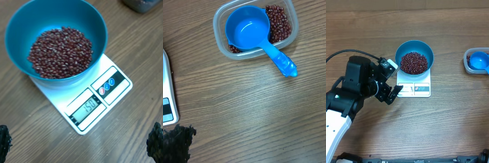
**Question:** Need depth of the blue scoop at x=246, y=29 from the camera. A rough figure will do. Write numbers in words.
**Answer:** Thirty-two centimetres

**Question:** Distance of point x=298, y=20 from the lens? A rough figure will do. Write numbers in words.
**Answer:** Thirty-three centimetres

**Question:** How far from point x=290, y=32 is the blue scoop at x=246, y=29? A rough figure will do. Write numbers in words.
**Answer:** Nine centimetres

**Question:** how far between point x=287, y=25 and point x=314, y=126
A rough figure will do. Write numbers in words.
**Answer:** Twenty-two centimetres

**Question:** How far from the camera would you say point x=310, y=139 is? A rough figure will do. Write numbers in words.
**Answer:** Thirty centimetres

